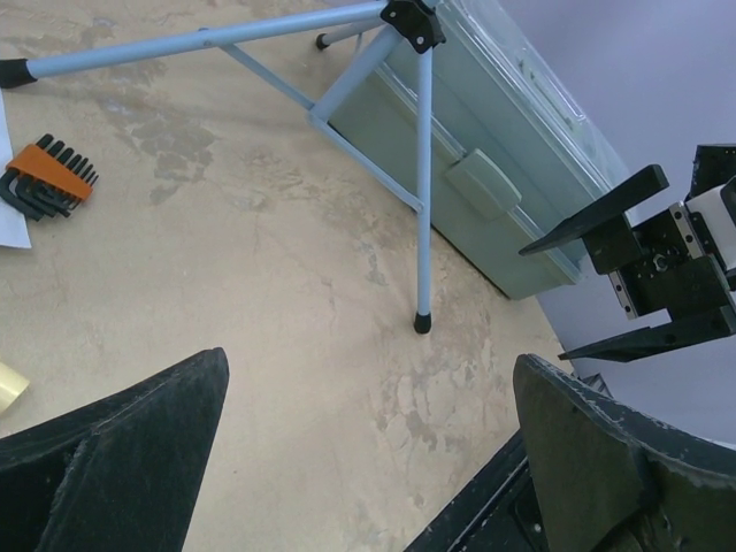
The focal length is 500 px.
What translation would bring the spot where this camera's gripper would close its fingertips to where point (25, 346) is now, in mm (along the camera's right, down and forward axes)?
(-217, 20, 175)

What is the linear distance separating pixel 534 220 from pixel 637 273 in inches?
10.13

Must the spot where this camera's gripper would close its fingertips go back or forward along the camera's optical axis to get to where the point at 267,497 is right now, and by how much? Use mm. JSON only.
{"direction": "forward", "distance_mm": 232}

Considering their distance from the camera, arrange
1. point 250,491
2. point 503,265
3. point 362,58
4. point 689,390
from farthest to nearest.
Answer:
point 689,390 → point 503,265 → point 362,58 → point 250,491

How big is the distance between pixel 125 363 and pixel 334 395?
0.18 meters

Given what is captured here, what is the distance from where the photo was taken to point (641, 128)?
0.74 metres

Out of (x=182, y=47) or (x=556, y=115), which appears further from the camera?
(x=556, y=115)

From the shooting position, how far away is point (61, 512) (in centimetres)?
7.5

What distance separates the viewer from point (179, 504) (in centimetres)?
11.6

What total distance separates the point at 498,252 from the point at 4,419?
567mm

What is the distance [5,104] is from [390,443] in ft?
1.40

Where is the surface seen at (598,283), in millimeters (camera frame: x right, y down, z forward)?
(388, 13, 812)

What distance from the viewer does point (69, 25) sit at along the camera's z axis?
45.5 centimetres

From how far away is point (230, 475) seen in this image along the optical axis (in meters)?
0.37

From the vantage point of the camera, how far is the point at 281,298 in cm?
47.4

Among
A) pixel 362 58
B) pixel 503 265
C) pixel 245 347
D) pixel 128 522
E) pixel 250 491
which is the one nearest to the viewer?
pixel 128 522

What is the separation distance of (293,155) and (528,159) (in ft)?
0.93

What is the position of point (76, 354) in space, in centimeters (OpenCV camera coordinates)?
(-19.4, 5.3, 34.0)

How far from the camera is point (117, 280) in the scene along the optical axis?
380mm

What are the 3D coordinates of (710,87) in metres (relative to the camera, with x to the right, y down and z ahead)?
(0.488, -0.268, 0.676)

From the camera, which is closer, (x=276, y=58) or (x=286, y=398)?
(x=286, y=398)

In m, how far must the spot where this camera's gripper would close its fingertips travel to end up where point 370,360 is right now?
0.37

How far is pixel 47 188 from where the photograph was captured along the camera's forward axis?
363 millimetres

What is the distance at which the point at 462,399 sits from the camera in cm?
58.2

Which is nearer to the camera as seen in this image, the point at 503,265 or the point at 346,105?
the point at 346,105

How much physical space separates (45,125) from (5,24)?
9.8cm

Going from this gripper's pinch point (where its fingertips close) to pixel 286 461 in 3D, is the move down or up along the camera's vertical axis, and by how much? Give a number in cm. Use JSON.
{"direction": "down", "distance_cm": 12.5}
